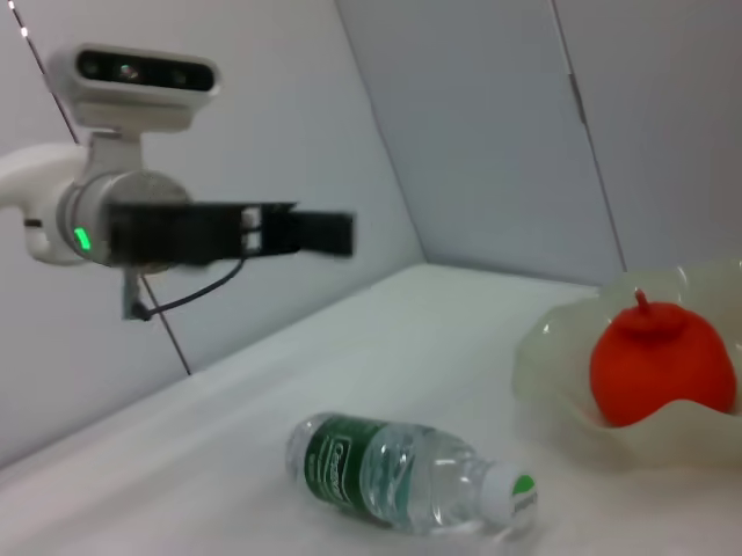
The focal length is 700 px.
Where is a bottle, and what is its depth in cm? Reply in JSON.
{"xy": [406, 475], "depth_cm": 40.4}
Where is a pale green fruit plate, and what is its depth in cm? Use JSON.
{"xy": [555, 349], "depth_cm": 50.5}
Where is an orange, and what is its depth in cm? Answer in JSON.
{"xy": [661, 366], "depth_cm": 42.4}
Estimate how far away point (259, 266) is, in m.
0.919
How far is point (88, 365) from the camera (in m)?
0.837
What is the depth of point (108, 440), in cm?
76.4
